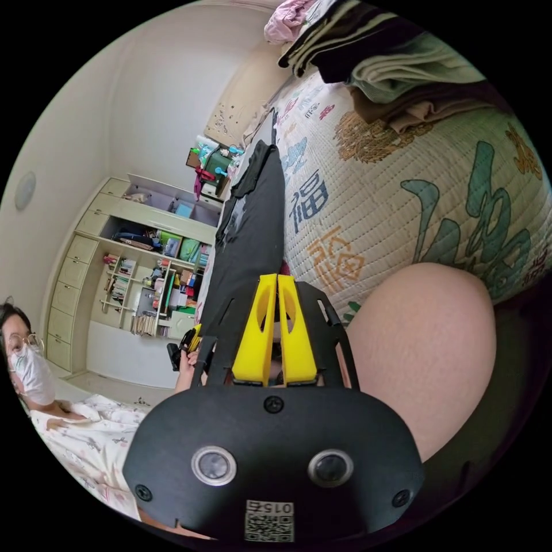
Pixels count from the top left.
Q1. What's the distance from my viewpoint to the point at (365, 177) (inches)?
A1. 6.2 in

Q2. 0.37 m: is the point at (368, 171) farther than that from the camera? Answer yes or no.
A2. no

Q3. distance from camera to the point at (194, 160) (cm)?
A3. 226.0 cm

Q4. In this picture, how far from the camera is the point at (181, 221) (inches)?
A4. 116.8 in

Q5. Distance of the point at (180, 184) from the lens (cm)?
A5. 271.1 cm

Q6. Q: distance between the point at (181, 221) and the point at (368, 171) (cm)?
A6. 364.4 cm

